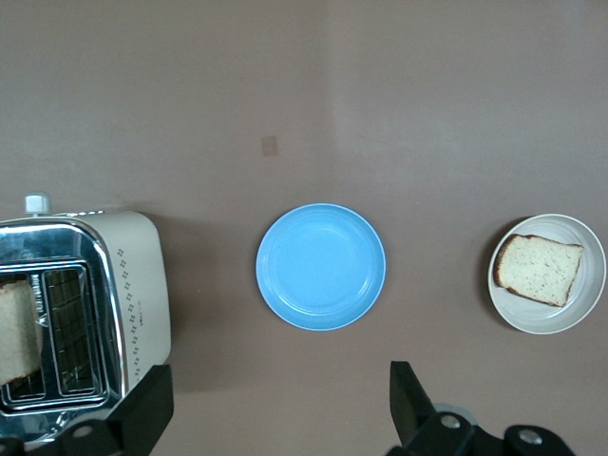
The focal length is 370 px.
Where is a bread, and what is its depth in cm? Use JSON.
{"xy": [535, 266], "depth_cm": 58.8}
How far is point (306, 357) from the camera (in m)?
0.601
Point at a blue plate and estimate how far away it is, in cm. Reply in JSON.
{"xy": [321, 260], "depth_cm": 58.0}
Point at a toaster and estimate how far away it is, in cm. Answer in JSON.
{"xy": [91, 265], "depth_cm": 38.8}
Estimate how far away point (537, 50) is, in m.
0.573
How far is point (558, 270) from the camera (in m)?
0.591
